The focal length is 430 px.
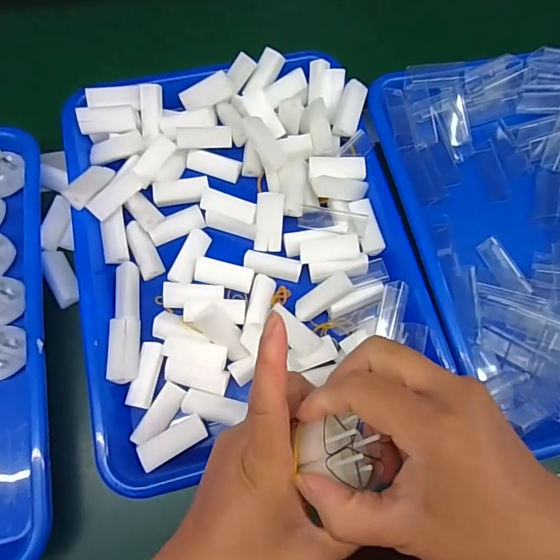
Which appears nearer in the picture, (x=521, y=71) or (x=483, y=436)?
(x=483, y=436)

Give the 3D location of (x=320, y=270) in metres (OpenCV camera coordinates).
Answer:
(0.032, -0.007, 0.343)

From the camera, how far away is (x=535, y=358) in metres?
0.328

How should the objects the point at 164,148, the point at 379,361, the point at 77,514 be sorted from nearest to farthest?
1. the point at 379,361
2. the point at 77,514
3. the point at 164,148

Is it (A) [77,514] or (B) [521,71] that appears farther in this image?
(B) [521,71]

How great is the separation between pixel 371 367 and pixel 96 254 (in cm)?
23.2

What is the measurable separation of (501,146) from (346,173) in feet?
0.502

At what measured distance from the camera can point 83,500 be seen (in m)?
0.316

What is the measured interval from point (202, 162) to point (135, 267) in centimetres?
10.9

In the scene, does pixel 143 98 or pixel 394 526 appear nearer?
pixel 394 526

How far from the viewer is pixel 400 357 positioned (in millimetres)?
204

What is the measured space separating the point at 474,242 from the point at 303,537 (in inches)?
10.57

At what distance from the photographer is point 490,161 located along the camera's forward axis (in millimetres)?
381

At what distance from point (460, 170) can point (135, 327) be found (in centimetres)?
30.1

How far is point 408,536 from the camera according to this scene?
0.593ft

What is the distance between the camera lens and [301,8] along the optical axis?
1.054m

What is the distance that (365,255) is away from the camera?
1.103 ft

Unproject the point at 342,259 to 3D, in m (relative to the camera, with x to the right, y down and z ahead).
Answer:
(0.049, -0.016, 0.340)

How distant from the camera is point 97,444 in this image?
28.2 cm

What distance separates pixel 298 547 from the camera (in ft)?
0.673

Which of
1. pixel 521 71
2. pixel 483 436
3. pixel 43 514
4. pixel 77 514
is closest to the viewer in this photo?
pixel 483 436

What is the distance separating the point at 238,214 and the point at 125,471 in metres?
0.198

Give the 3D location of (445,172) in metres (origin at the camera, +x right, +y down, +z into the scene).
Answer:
(0.143, -0.093, 0.375)
